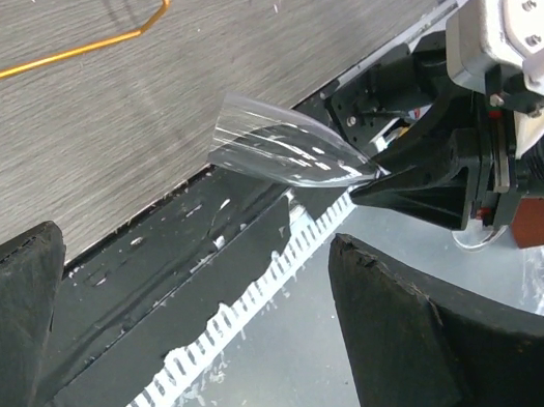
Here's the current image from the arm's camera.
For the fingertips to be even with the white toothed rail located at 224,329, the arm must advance 0.069 m.
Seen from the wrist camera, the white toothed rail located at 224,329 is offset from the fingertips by 0.018 m to the right.
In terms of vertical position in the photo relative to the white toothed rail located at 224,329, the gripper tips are further up.
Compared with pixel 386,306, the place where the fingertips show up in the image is higher.
